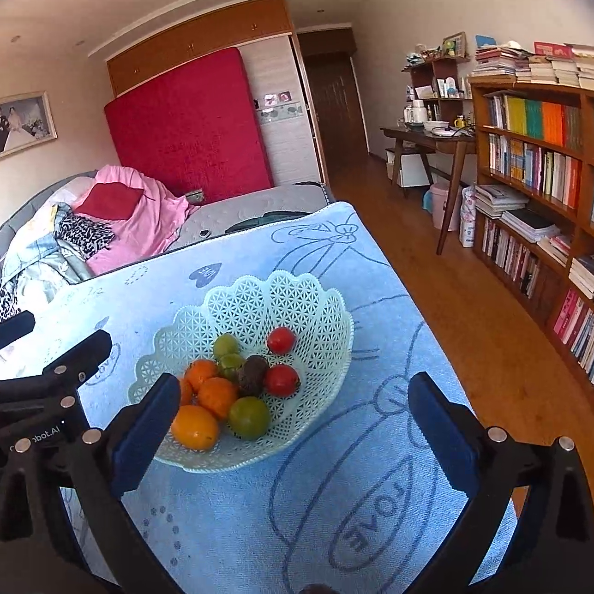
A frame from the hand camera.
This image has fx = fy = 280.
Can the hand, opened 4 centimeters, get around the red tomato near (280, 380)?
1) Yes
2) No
1

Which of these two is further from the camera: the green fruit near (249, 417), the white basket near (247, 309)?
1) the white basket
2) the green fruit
1

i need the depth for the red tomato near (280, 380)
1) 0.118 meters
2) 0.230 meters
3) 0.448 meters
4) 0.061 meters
2

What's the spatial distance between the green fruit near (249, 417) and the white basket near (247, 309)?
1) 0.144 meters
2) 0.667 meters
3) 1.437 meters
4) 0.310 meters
1

